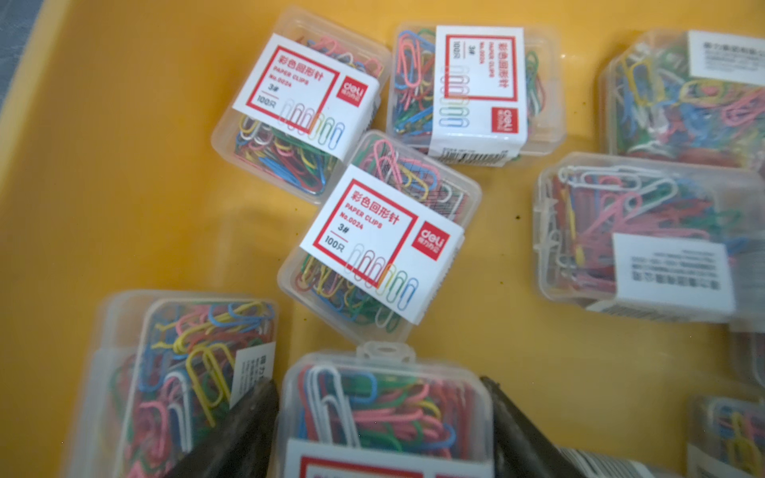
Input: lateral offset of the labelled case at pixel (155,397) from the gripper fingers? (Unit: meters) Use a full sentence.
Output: Relative to the jaws, the side-to-side position of the labelled case at pixel (155,397) is 0.060 metres left.
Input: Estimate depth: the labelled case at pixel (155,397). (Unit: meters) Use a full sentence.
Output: The image puts the labelled case at pixel (155,397) at a depth of 0.073 metres.
